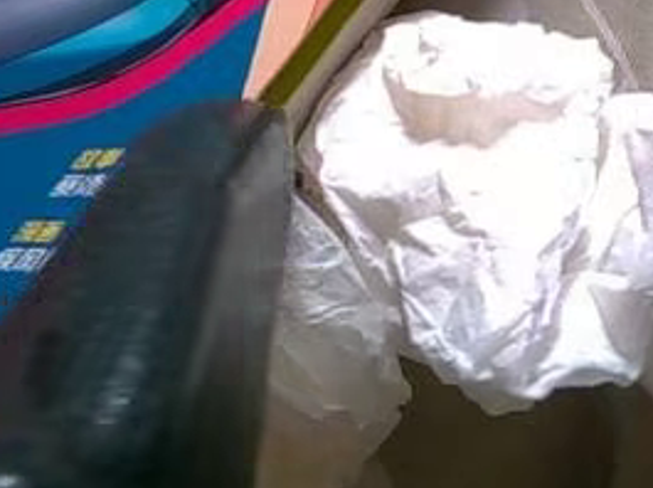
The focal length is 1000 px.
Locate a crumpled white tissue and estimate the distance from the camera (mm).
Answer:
(508,208), 98 mm

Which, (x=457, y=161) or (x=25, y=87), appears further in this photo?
(x=25, y=87)

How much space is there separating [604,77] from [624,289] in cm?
3.2

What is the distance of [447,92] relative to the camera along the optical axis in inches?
4.55

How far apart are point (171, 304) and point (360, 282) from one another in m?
0.05

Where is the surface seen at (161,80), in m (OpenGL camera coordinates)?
(-0.020, 0.020, -0.125)

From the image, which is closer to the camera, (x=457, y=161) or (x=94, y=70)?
(x=457, y=161)

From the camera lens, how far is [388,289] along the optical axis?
107 mm

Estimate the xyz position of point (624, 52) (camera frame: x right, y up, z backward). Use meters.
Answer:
(0.040, 0.025, -0.127)

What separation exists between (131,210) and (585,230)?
4.3 cm

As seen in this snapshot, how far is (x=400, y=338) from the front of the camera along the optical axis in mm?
108

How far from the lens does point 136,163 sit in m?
0.09

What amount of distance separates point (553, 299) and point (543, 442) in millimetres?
25

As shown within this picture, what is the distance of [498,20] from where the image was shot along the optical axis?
0.435ft

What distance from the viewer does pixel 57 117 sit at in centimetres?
12.9

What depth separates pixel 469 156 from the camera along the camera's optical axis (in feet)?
0.35

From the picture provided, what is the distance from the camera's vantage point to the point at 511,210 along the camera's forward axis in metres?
0.10
